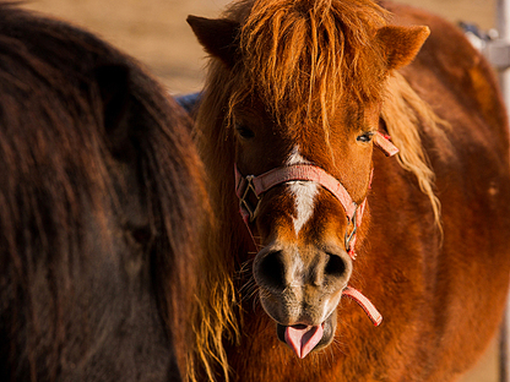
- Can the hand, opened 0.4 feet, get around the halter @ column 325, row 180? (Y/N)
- N
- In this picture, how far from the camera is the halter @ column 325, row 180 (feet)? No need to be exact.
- 4 feet
